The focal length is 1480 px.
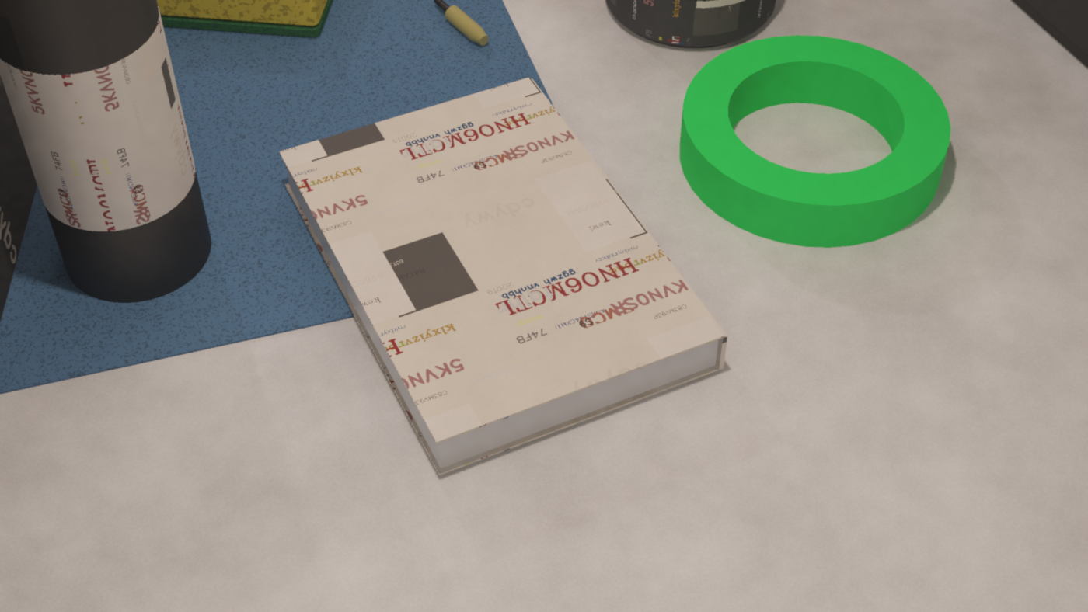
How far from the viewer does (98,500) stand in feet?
1.744

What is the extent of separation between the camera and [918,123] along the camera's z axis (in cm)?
63.8

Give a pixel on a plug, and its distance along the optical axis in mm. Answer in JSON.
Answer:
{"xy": [463, 22], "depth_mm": 714}

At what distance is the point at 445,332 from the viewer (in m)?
0.559

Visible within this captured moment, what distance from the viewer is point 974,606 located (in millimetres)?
501

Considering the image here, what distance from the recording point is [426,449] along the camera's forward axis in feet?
1.786

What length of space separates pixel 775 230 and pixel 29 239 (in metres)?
0.313

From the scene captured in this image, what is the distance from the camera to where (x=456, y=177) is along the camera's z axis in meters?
0.619

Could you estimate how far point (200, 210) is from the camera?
60.0 cm

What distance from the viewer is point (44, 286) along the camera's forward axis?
60.3cm

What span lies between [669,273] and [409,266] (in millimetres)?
102

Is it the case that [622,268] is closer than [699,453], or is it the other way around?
[699,453]

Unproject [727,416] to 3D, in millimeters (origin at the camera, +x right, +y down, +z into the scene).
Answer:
(69, 42, 558)

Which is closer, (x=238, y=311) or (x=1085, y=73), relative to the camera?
(x=238, y=311)

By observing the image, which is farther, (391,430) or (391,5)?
(391,5)

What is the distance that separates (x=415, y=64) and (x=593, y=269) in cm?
17.7

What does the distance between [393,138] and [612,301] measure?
13.3 centimetres

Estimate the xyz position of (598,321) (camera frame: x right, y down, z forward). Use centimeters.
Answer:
(2.1, 0.6, 56.3)
